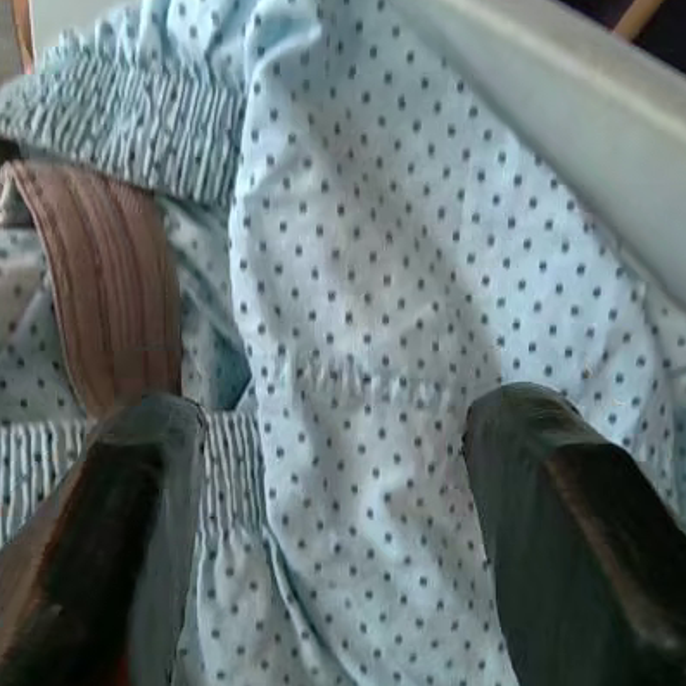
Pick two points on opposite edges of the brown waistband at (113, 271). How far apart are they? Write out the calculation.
Physical size ≈ 3.0 cm
Opposite edges: (53, 292), (171, 253)
Size in the image = √((171 - 53)² + (292 - 253)²) = 124 px
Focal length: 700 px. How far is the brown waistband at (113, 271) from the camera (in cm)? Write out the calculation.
Depth = focal length · physical size / size in the image = 700 · 3.0 / 124 = 16.9 cm
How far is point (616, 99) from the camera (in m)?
0.17
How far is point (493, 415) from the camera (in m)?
0.10
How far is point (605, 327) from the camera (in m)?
0.16
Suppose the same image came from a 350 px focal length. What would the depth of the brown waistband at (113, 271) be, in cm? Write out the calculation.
Depth = focal length · physical size / size in the image = 350 · 3.0 / 124 = 8.5 cm
